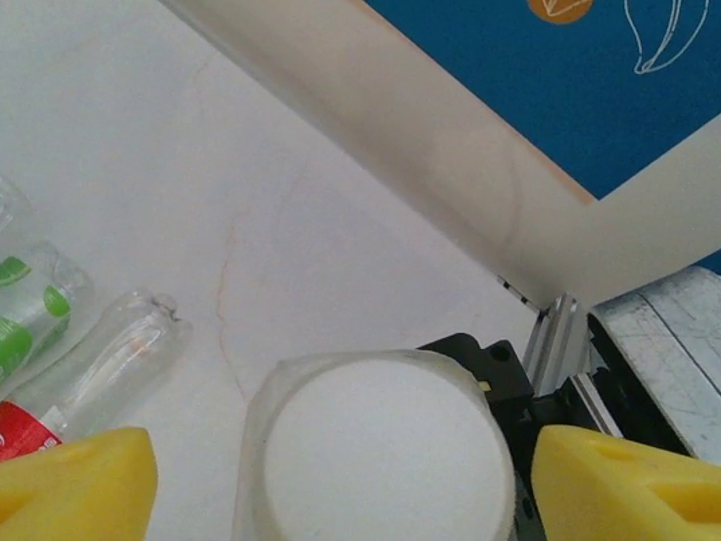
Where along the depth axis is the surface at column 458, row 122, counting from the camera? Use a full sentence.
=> In camera coordinates, the surface at column 458, row 122 has a depth of 619 mm.
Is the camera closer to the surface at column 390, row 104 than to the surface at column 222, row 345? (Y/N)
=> N
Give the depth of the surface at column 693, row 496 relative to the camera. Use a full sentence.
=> The camera's distance to the surface at column 693, row 496 comes out to 74 mm.
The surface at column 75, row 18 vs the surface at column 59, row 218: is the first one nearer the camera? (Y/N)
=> N
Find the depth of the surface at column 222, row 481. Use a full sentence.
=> From the lens, the surface at column 222, row 481 is about 388 mm away.
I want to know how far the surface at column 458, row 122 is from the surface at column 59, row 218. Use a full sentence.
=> The surface at column 458, row 122 and the surface at column 59, row 218 are 433 mm apart.
